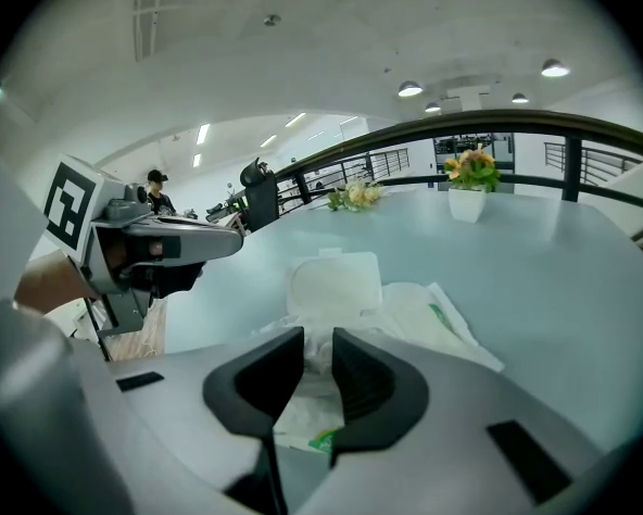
The spot at (473, 291) or the spot at (247, 363), farther from camera? Answer in a sentence. That's the spot at (473, 291).
Distance between the spot at (177, 171) and the spot at (228, 120) please
Use m. No need to be exact. Tell me briefly. Close to 3.4 m.
the spot at (363, 126) vs the spot at (467, 323), which is further away
Answer in a sentence. The spot at (363, 126) is the more distant one.
Report the point-to-point distance between the spot at (363, 126) and the spot at (247, 363). Use m. No need to be exact. Tell me briefly. Approximately 5.6 m.
How far does the spot at (473, 291) sit from the spot at (253, 111) (m)? No need to be exact. Tell me briefly. ~3.2 m
How far back from the spot at (253, 111) is the spot at (177, 171) along the optical axis (m)? No need to be exact. Answer in a sentence. That's about 1.6 m.
Please tell me the depth of the spot at (228, 120) as seen from the camera. Use m. No need to be exact. Tell me briefly. Around 1.8 m.
